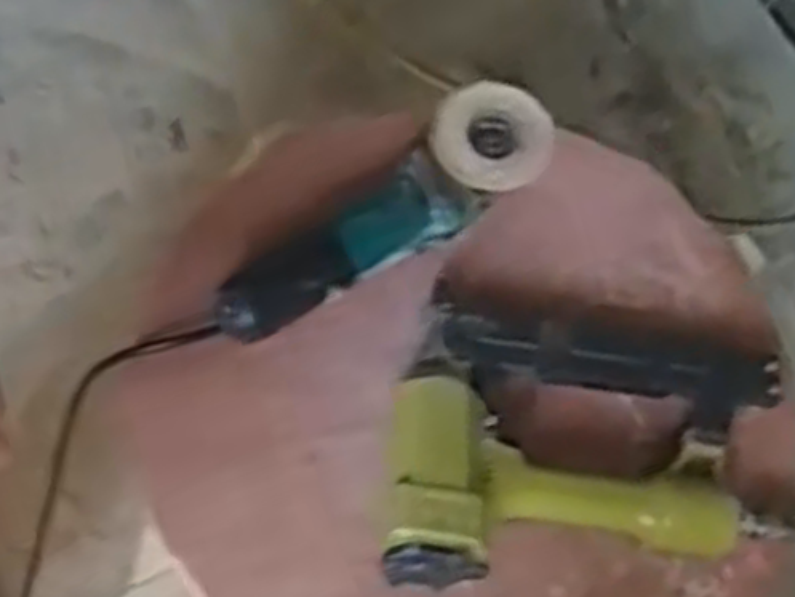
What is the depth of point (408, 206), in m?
0.905
